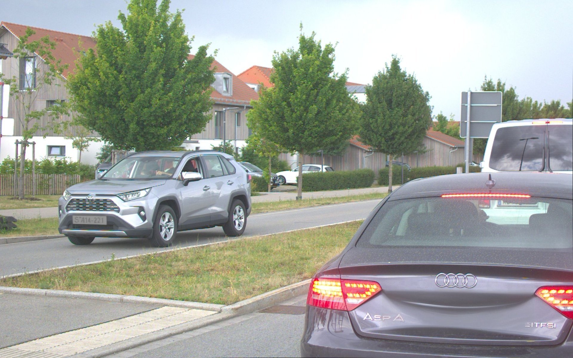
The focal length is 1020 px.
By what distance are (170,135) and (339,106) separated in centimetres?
1202

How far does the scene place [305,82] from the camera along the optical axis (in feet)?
136

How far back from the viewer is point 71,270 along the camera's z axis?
1274 cm

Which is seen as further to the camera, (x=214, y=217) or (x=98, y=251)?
(x=214, y=217)

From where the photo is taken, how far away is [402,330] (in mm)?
4638

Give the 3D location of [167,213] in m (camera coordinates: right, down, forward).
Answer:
(-1.94, 0.63, 16.95)

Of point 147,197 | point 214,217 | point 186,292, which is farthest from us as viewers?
point 214,217

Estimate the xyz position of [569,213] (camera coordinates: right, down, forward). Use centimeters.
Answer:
(136, 18, 489)

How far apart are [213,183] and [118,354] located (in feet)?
34.6

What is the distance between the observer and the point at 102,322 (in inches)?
364

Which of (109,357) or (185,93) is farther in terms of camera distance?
(185,93)

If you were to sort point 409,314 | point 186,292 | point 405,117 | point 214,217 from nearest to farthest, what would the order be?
point 409,314 < point 186,292 < point 214,217 < point 405,117

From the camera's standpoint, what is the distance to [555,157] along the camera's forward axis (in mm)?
12648

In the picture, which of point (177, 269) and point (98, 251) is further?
point (98, 251)

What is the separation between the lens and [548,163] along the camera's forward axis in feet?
41.3

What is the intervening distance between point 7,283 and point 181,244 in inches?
244

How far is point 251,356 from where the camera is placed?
26.0 feet

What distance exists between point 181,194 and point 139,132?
44.0ft

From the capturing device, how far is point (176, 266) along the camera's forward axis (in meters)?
13.1

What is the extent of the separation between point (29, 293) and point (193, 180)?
307 inches

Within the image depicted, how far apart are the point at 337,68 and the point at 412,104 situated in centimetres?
1161

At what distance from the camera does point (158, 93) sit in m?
29.7

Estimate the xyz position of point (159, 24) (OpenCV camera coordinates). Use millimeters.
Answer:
(-3732, -4454, 30468)
